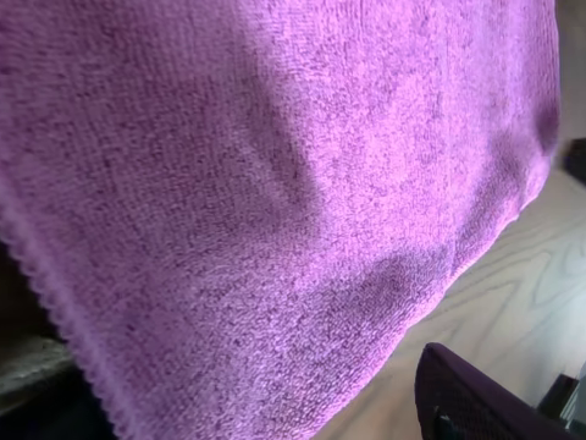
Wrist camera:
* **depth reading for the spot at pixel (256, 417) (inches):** 4.3
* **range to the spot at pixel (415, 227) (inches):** 6.6
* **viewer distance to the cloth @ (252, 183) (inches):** 4.2
